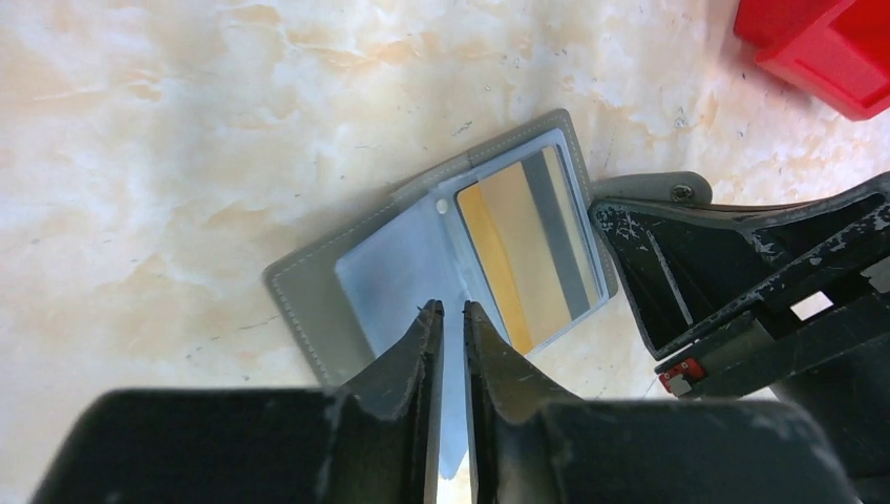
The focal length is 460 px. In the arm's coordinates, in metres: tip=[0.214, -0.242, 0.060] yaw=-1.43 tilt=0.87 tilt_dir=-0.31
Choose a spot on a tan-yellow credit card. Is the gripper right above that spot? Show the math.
Tan-yellow credit card: pixel (517, 210)
Where the gripper would land: (398, 285)
Gap right in the picture ≈ 0.060 m
Gap up in the picture ≈ 0.031 m
Picture right, in the arm's axes = (cos(yaw), sin(yaw)) = (cos(-1.43), sin(-1.43)) = (0.140, -0.990)
Picture up, in the arm's axes = (-sin(yaw), cos(yaw)) = (0.990, 0.140)
Move = gap right × picture right + gap up × picture up = 0.060 × (0.140, -0.990) + 0.031 × (0.990, 0.140) = (0.039, -0.055) m
Target = tip + move = (0.214, -0.242) + (0.039, -0.055) = (0.253, -0.297) m
Distance to move = √(0.039² + (-0.055)²) = 0.067 m
Lined up (within 0.02 m)? 0.067 ≥ 0.02, so no
